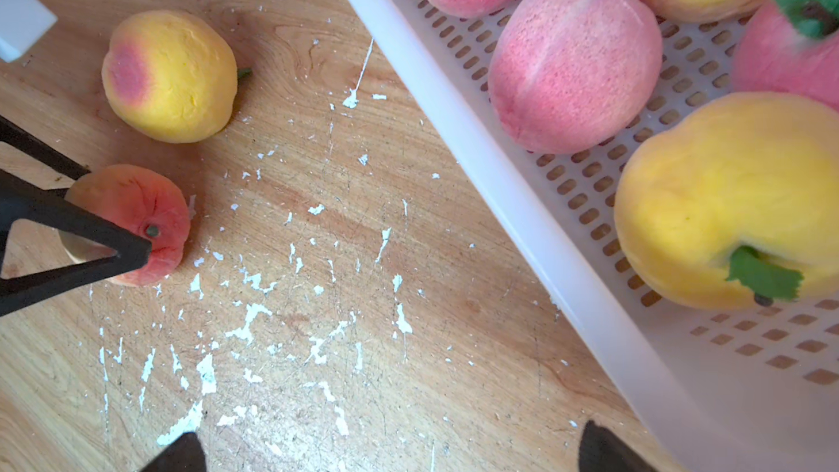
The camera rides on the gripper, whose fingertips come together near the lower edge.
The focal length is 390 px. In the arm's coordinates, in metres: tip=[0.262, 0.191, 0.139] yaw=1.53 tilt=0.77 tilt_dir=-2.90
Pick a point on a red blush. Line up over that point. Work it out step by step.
Red blush: at (129, 73)
Where the gripper would land: (455, 393)
Error right in the picture ≈ -0.179 m
Error up in the picture ≈ 0.167 m
Picture right, in the arm's axes = (cos(yaw), sin(yaw)) = (cos(1.53), sin(1.53)) = (0.041, 0.999)
Picture up, in the arm's axes = (-sin(yaw), cos(yaw)) = (-0.999, 0.041)
Move = error right * picture right + error up * picture up = -0.179 * (0.041, 0.999) + 0.167 * (-0.999, 0.041) = (-0.174, -0.172) m
New position = tip + move = (0.262, 0.191) + (-0.174, -0.172) = (0.088, 0.019) m
Length of the move = sqrt((-0.174)^2 + (-0.172)^2) = 0.245 m
Lined up to begin with (within 0.02 m)? 0.245 >= 0.02, so no
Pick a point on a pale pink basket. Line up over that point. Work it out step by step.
Pale pink basket: at (481, 144)
Where the gripper would land: (455, 393)
Error right in the picture ≈ 0.024 m
Error up in the picture ≈ 0.083 m
Picture right, in the arm's axes = (cos(yaw), sin(yaw)) = (cos(1.53), sin(1.53)) = (0.041, 0.999)
Picture up, in the arm's axes = (-sin(yaw), cos(yaw)) = (-0.999, 0.041)
Move = error right * picture right + error up * picture up = 0.024 * (0.041, 0.999) + 0.083 * (-0.999, 0.041) = (-0.082, 0.027) m
New position = tip + move = (0.262, 0.191) + (-0.082, 0.027) = (0.180, 0.218) m
Length of the move = sqrt((-0.082)^2 + 0.027^2) = 0.086 m
Lined up to begin with (within 0.02 m)? 0.086 >= 0.02, so no
